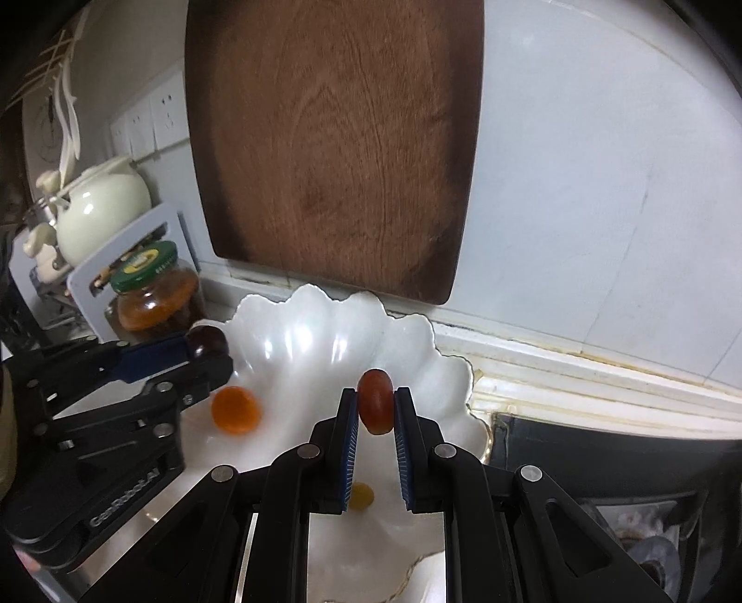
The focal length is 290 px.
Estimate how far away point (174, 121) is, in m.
0.212
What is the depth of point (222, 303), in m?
0.376
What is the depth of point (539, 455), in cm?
21.2
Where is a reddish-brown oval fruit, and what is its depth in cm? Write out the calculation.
Position in the image: (374, 388)
Edge pixels: (374, 368), (376, 434)
Span in the image = √((376 - 374)² + (434 - 368)²) = 66 px
Physical span ≈ 2.9 cm
Depth = focal length × physical span / span in the image = 290 × 2.9 / 66 = 12.7 cm
